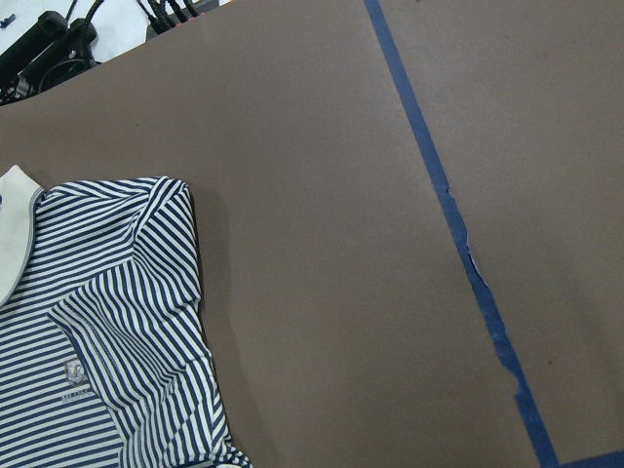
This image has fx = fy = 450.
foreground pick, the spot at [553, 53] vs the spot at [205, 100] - the spot at [553, 53]
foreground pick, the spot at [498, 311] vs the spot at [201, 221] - the spot at [498, 311]
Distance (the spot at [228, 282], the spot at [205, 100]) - 153 mm
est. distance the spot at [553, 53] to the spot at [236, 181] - 240 mm
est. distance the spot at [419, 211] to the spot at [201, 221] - 165 mm
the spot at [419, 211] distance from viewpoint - 303 mm
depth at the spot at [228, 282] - 331 mm
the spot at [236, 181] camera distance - 348 mm
